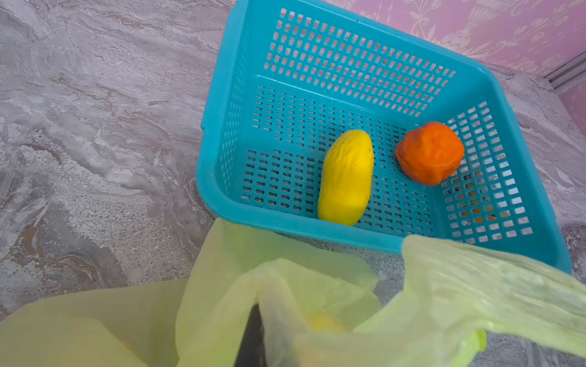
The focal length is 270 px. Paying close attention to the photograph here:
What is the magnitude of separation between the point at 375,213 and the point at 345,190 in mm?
79

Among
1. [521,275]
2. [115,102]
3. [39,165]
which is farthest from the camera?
[115,102]

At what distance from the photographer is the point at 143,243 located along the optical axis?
0.251m

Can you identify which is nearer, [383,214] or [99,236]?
[99,236]

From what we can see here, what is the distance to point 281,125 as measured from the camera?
35.7cm

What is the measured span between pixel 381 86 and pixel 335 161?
15.6cm

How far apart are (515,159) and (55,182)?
484 mm

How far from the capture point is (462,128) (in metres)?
0.398

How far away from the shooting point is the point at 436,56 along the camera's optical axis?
0.365m

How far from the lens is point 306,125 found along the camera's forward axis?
37.2cm

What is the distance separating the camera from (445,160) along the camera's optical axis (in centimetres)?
34.3

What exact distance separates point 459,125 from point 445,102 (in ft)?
0.129

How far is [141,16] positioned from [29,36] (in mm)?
129

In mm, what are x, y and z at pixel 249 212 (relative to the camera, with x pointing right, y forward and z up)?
(-31, 193, -18)

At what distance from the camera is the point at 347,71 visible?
14.81 inches

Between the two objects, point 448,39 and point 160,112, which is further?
point 448,39

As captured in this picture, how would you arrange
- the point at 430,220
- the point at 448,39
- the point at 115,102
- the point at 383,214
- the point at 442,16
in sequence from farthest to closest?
the point at 448,39
the point at 442,16
the point at 430,220
the point at 383,214
the point at 115,102

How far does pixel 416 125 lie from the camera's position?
1.477 feet

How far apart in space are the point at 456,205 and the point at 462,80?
0.160 meters

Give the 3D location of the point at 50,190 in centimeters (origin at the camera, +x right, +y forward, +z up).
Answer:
(-22.5, 23.6, -0.6)

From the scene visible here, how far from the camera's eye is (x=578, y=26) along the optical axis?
59.0 centimetres

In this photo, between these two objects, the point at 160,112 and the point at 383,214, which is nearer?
the point at 160,112

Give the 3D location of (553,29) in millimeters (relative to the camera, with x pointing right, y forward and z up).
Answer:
(528, 591, 296)
